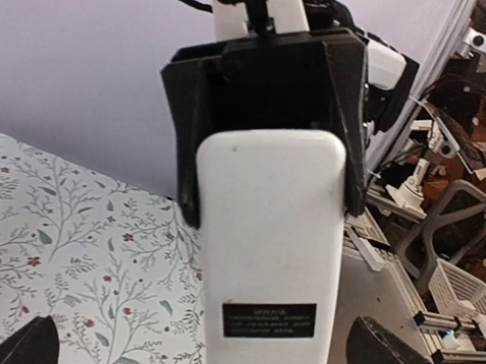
side-to-side offset of the dark label seen at (273, 321) from fingertips
Tell me briefly. -> 2.8 cm to the right, roughly.
depth of the dark label seen at (273, 321)
Tell me briefly. -> 12.7 cm.
